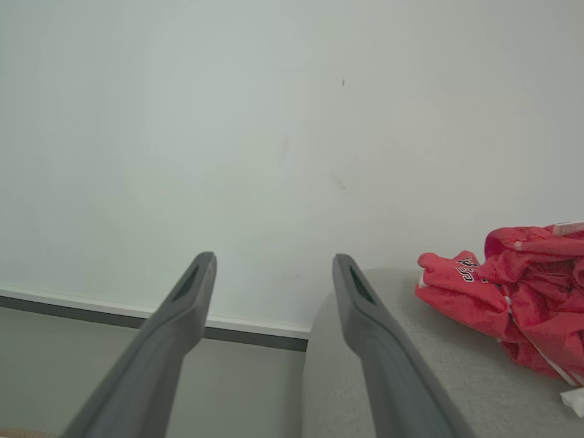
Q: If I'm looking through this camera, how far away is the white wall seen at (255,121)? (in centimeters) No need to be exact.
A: 52 cm.
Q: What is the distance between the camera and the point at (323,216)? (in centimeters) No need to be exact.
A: Depth: 58 cm.
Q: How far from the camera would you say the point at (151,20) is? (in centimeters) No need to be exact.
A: Somewhere near 47 cm.
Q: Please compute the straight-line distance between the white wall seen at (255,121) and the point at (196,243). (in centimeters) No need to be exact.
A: About 28 cm.
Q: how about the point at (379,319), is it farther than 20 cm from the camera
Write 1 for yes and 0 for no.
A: 0
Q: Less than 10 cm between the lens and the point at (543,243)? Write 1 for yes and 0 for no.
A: 0
